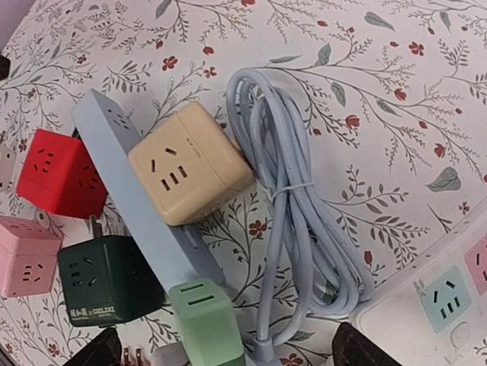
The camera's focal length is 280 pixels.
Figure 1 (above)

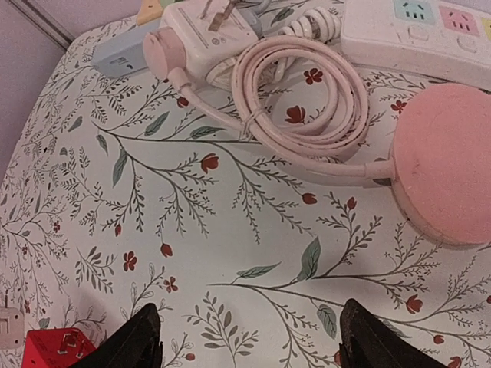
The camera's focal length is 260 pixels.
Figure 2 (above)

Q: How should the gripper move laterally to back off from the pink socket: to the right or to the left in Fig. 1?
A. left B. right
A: B. right
